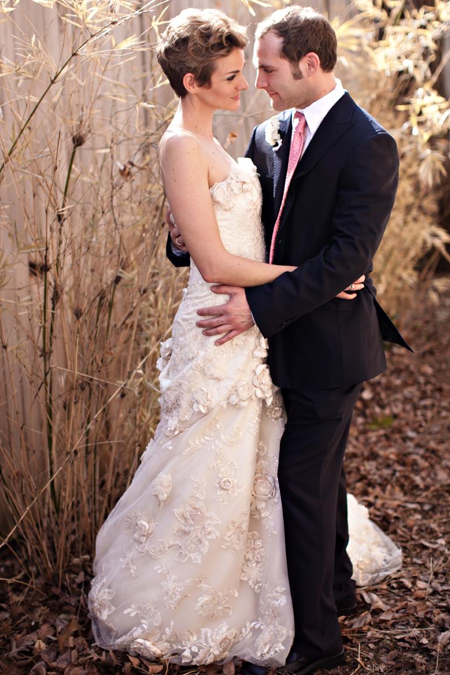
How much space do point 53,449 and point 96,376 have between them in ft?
0.98

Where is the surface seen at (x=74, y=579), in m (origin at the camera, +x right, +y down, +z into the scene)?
(-0.57, 0.92, 2.86)

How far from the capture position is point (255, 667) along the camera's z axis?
239cm

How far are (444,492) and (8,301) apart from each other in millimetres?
2374

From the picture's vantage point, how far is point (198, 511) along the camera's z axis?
7.70 feet

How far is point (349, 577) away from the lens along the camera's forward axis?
9.13 feet

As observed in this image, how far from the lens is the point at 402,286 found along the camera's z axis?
5419 millimetres

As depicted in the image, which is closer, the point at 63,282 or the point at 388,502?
the point at 63,282

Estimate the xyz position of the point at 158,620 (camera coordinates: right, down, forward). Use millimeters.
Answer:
(-210, 891, 2376)

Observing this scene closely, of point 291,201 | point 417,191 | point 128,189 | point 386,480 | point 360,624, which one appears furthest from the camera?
point 417,191

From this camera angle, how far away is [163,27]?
3.38 meters

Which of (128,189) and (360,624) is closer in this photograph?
(360,624)

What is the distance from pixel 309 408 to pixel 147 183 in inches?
42.4

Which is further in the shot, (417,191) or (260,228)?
(417,191)

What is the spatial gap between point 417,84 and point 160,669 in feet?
12.0

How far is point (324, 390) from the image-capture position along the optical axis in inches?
91.6

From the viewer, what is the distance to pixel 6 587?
285 centimetres

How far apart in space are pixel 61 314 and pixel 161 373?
42cm

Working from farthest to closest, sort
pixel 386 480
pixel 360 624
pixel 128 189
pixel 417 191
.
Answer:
pixel 417 191 → pixel 386 480 → pixel 128 189 → pixel 360 624

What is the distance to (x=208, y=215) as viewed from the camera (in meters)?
2.22

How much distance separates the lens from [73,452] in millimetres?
2616

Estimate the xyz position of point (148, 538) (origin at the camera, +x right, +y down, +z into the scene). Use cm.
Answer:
(-25, 64, 241)

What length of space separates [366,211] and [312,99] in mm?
404
